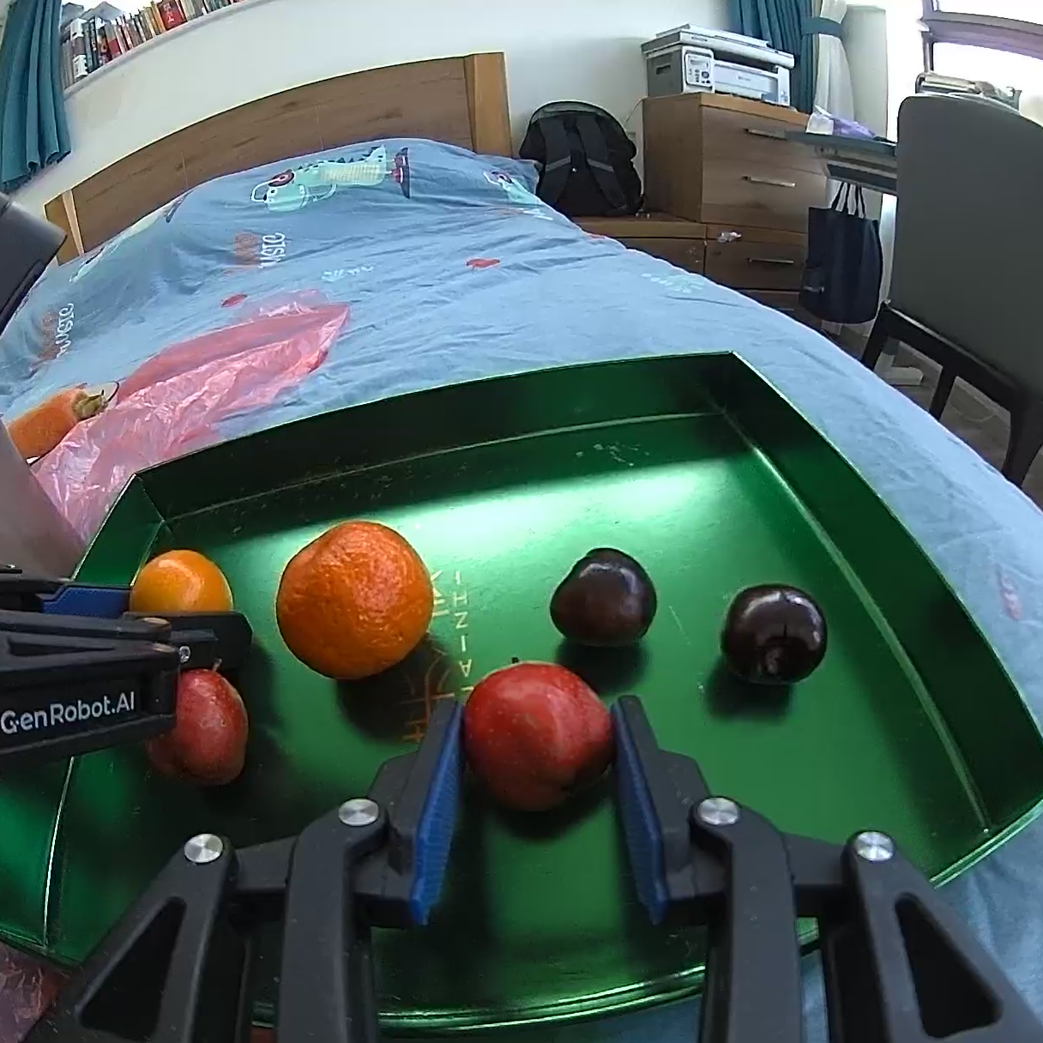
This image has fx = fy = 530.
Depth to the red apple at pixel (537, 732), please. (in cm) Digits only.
10.6
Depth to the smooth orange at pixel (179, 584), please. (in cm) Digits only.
14.4
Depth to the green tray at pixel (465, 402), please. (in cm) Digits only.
21.8
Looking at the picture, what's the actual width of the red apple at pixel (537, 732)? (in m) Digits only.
0.032
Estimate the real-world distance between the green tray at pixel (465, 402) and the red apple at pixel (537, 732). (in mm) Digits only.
158
